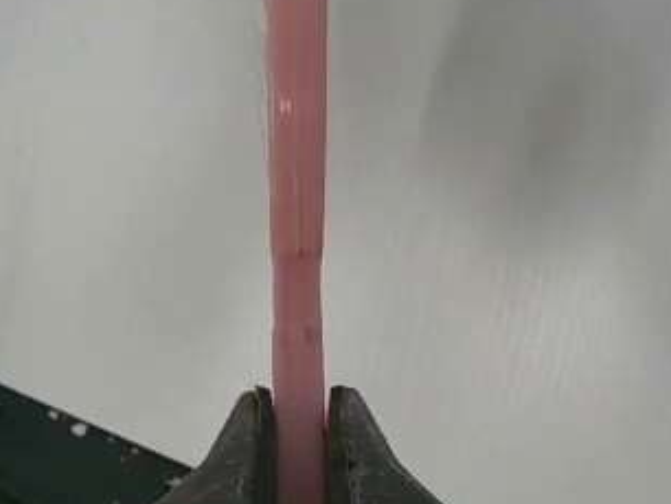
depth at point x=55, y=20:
42.7 cm.
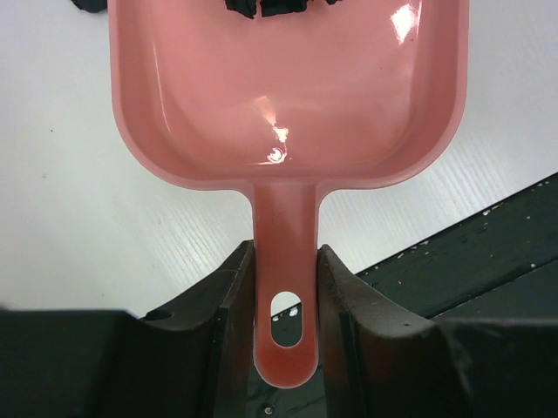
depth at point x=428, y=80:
14.7 cm.
